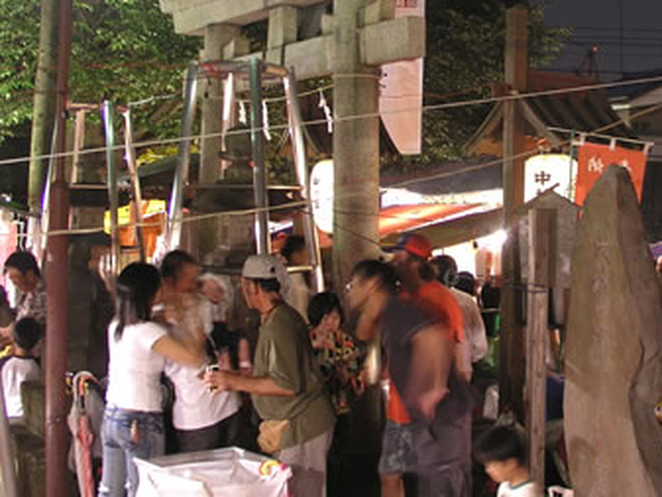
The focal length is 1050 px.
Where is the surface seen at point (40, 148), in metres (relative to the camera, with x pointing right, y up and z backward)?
(-4.21, 1.47, -15.62)

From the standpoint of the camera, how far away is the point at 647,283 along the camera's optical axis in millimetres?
6323

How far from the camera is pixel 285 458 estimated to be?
7.25 metres

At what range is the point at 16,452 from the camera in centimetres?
881

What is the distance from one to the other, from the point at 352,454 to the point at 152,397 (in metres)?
2.91

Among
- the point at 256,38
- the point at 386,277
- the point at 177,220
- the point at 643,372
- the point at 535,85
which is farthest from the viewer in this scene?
the point at 256,38

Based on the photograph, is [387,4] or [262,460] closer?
[262,460]

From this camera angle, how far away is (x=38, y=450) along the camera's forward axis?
28.8ft

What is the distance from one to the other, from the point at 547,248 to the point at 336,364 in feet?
6.59

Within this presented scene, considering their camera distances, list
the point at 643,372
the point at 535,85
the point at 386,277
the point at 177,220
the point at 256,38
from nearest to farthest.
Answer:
the point at 643,372, the point at 386,277, the point at 177,220, the point at 535,85, the point at 256,38

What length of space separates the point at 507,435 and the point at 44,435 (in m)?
4.11

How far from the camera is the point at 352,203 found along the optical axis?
33.5 ft

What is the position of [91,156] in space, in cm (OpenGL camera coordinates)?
(-328, 128, -1471)

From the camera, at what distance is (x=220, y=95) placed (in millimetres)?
12352

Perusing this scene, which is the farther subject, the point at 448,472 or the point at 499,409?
the point at 499,409

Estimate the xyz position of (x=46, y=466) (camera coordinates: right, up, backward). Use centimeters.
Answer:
(-212, -162, -823)

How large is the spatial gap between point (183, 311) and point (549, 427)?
360 centimetres

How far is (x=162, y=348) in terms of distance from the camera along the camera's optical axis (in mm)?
7054

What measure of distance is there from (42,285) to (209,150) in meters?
2.23

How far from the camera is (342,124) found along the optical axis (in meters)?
10.2

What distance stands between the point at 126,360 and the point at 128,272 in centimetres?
58

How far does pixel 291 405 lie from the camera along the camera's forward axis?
23.7 feet
